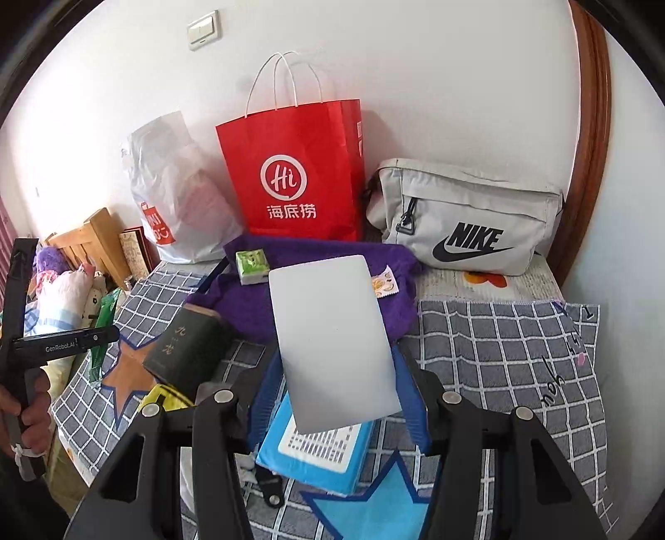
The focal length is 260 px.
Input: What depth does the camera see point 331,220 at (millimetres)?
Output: 438 mm
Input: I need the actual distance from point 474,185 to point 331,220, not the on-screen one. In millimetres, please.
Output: 251 mm
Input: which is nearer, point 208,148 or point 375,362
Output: Point 375,362
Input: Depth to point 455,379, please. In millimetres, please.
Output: 265 mm
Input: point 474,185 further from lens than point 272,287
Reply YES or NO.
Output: YES
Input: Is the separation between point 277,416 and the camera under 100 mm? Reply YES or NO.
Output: NO
